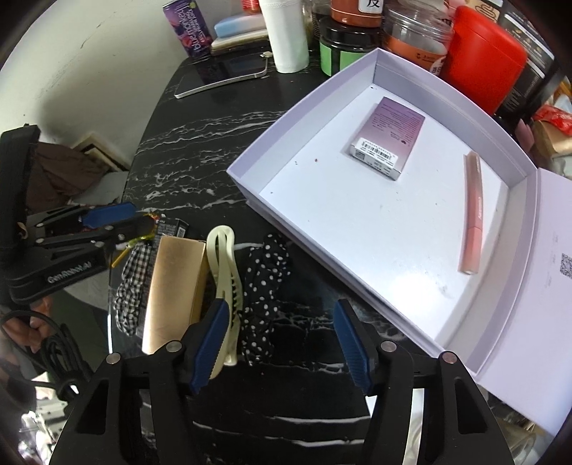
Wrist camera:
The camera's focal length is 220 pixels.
The 3D distance between the spot at pixel [341, 168] and the spot at pixel [321, 396] comes to 194 mm.
In this image, the depth of the spot at pixel [225, 368] is roughly 163 mm.
Looking through the camera, the spot at pixel [284, 144] is about 164 mm away.
In the real scene, the spot at pixel [306, 258] and the spot at pixel [225, 368] are separated by 116 mm, point to point.
From where the picture was taken, the spot at pixel [306, 258] is about 172 mm away.
Seen from the camera, the spot at pixel [454, 210] lies at a depth of 156 mm.
